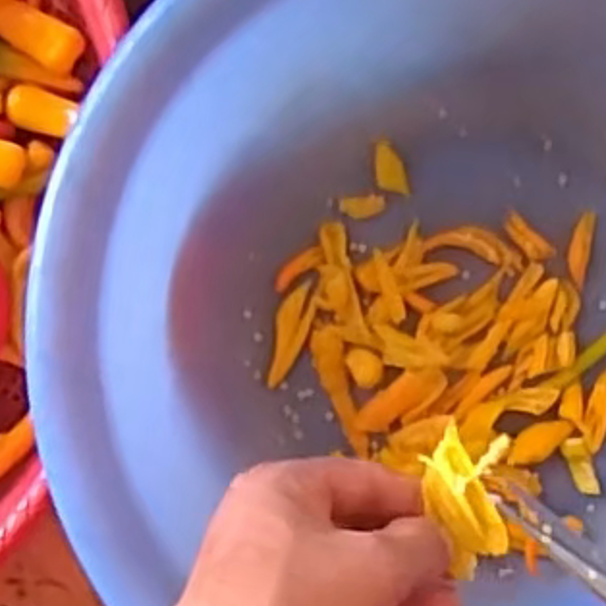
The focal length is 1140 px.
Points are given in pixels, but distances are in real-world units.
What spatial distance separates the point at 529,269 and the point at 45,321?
0.239m

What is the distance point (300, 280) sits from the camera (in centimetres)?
55.9

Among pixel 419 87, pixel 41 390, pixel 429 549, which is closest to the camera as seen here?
pixel 429 549

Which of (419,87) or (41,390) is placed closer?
(41,390)

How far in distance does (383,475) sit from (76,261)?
0.463ft

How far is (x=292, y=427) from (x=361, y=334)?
58mm

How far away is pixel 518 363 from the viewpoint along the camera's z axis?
0.554 meters

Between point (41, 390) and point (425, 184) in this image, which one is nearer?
point (41, 390)

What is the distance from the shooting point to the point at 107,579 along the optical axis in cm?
43.3

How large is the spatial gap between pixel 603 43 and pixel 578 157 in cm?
6.4

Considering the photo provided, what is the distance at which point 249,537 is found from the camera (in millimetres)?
360

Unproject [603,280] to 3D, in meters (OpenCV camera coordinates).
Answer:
(0.151, -0.011, 0.560)

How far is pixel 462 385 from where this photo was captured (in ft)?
1.821

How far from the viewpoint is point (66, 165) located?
43.5 centimetres

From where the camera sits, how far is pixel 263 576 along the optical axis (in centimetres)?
34.4

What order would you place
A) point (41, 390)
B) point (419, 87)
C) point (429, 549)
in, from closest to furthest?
point (429, 549), point (41, 390), point (419, 87)

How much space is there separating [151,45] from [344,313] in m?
0.176

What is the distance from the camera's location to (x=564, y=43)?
521mm

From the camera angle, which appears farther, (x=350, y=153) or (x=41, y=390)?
(x=350, y=153)

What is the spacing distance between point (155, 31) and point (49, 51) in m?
0.133

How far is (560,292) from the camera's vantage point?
0.550 metres

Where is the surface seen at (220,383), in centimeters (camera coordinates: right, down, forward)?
(-3.9, 3.9, 55.3)

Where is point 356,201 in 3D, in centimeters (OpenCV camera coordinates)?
(2.7, -5.0, 56.6)
